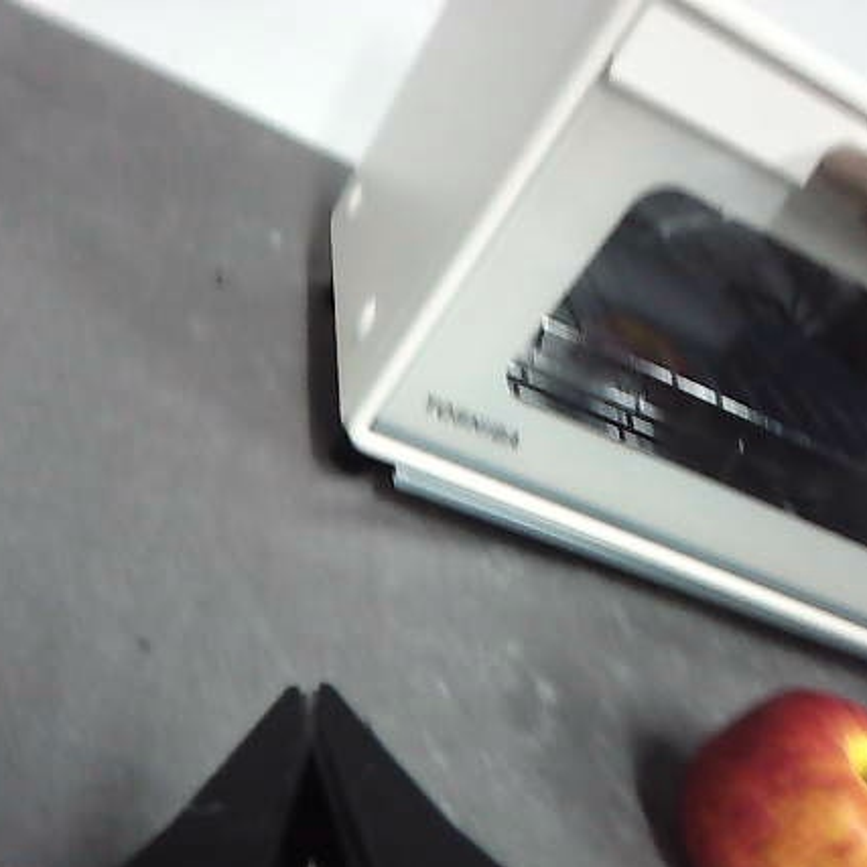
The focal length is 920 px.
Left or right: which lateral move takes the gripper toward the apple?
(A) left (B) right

(B)

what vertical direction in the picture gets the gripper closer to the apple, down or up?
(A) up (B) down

(B)

